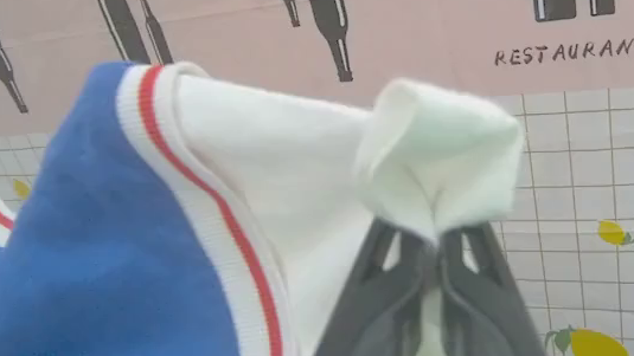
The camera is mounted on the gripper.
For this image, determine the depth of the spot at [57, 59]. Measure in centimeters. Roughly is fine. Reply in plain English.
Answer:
I'd estimate 92 centimeters.
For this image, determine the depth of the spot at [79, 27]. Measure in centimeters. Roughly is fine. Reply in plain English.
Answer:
I'd estimate 88 centimeters.
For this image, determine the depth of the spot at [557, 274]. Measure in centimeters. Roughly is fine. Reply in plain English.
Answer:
I'd estimate 76 centimeters.
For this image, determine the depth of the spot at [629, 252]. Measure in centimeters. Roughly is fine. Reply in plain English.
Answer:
I'd estimate 71 centimeters.
